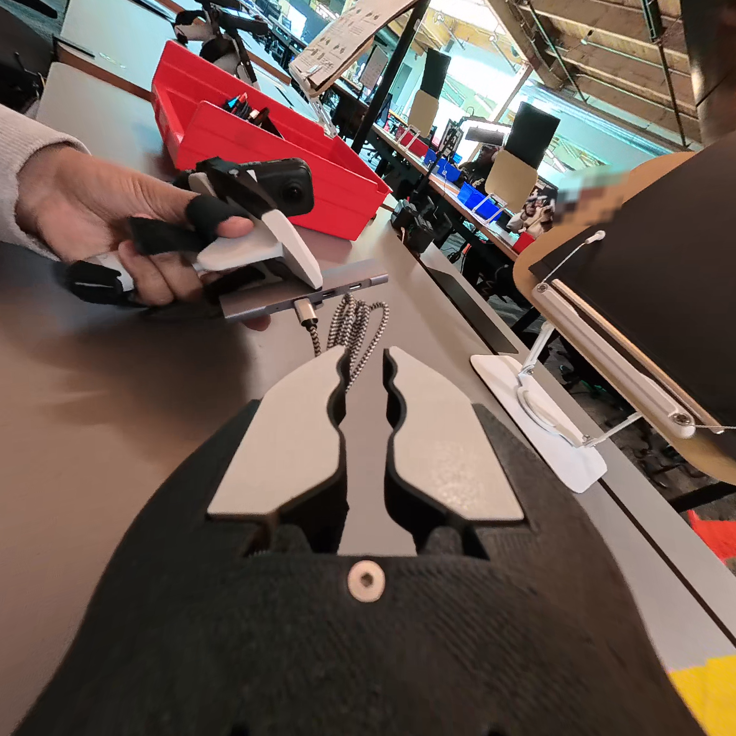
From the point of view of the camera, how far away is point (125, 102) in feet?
1.49

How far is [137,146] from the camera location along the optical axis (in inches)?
15.40

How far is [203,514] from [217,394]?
0.17 metres

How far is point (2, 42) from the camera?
27.35 inches

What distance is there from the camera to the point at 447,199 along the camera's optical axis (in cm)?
207.9

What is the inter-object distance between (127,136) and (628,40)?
23.645 feet

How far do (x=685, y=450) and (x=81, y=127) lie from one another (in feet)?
2.36

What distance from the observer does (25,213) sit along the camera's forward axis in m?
0.18

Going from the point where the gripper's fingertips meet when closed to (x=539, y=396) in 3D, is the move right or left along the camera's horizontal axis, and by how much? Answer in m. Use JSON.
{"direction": "right", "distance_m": 0.279}

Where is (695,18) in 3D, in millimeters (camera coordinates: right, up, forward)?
(2471, 2636, 2332)

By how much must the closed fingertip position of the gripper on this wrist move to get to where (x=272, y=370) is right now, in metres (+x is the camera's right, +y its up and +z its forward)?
(-0.081, -0.009, 0.118)

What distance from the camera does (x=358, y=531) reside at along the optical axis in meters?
0.21

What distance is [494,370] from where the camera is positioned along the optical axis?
49.3 centimetres

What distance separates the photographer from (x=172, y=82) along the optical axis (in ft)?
1.41

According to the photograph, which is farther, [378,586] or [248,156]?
[248,156]

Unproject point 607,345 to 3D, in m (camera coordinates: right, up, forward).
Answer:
(0.252, 0.024, 0.324)

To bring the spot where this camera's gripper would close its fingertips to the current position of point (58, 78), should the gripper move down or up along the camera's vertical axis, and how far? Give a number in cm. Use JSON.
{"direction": "up", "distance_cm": 36.9}

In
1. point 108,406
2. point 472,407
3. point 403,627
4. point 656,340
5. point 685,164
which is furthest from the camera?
point 685,164

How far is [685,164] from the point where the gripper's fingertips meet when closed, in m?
0.49

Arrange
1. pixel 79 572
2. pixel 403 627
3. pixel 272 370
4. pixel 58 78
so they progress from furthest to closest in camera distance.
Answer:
pixel 58 78 > pixel 272 370 > pixel 79 572 > pixel 403 627

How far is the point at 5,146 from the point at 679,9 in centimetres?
666.1

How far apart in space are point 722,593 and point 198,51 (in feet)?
5.54

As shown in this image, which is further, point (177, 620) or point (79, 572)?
point (79, 572)

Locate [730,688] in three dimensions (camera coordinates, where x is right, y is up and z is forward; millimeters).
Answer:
(224, -198, 191)

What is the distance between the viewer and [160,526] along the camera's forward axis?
6.1cm

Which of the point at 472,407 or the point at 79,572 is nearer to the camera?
the point at 472,407

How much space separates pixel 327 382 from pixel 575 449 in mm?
478
